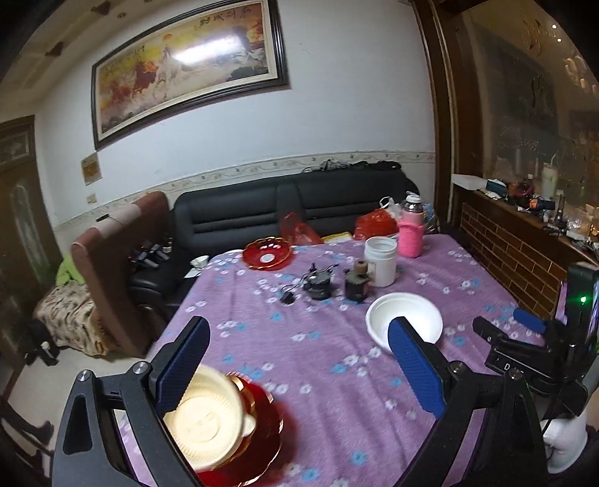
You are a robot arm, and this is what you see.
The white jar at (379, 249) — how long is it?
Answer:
I make the white jar at (379, 249) about 12.8 cm.
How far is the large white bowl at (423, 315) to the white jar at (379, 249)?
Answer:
Close to 19.6 cm.
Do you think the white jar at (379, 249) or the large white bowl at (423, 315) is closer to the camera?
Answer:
The large white bowl is closest.
